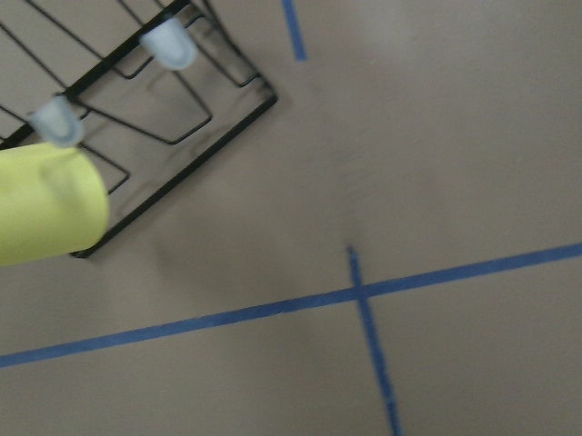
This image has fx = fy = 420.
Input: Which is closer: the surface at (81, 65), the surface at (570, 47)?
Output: The surface at (570, 47).
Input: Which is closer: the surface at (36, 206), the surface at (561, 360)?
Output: The surface at (36, 206).
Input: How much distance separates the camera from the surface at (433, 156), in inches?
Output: 13.3 in.
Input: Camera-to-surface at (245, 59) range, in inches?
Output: 14.3 in.
